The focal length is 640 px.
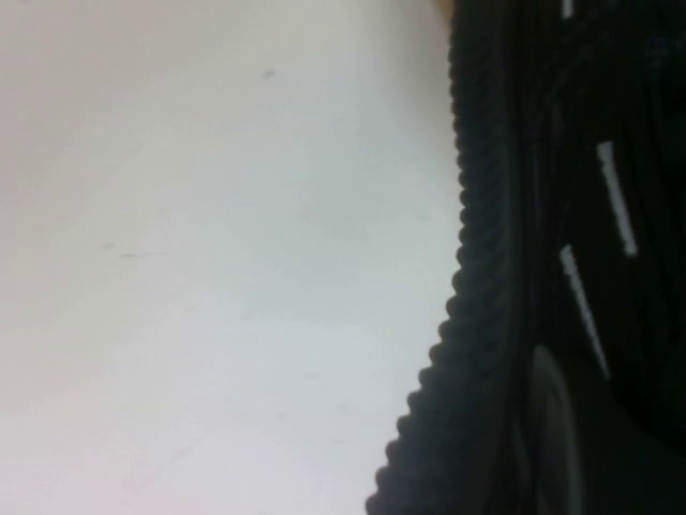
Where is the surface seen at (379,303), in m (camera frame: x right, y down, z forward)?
(0.026, 0.021, 0.357)

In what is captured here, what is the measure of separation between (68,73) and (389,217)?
186 mm

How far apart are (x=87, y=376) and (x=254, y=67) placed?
18.6cm

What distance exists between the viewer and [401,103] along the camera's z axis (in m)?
0.380

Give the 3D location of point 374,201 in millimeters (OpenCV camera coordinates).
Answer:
(23, -36, 366)

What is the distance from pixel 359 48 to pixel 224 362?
0.642ft

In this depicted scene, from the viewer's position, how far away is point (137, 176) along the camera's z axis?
0.335 m

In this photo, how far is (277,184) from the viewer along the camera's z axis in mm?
353

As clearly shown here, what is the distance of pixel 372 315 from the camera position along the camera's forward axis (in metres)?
0.354

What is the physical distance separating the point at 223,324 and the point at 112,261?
0.064m

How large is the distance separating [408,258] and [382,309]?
0.034m

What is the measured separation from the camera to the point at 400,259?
364 millimetres

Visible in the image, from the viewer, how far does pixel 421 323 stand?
14.20 inches

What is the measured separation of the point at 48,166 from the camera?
325 mm

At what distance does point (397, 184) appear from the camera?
37.1 cm

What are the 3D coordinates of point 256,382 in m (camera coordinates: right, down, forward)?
(-0.040, 0.061, 0.332)

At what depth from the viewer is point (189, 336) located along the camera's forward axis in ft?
1.074

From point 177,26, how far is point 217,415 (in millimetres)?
209
